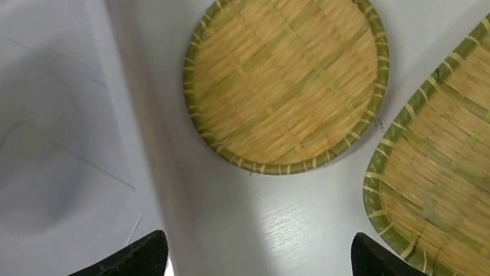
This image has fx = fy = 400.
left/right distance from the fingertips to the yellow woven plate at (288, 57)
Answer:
Right 1.7 cm.
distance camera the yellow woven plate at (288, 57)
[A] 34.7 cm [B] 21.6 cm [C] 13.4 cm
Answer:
[A] 34.7 cm
